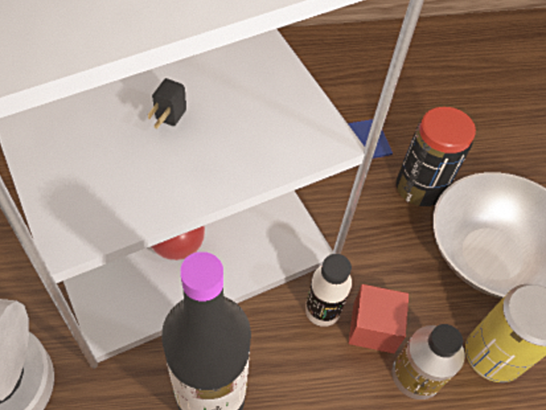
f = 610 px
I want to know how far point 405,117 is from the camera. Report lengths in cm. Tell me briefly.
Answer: Roughly 91.5 centimetres.
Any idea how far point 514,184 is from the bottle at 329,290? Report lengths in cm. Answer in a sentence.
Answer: I get 30.5 centimetres.
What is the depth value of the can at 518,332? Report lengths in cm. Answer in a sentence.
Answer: The camera is 60.9 centimetres from the can at 518,332.
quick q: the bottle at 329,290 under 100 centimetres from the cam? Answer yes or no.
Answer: yes
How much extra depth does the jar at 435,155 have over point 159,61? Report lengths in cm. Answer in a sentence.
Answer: The jar at 435,155 is farther by 36.5 centimetres.
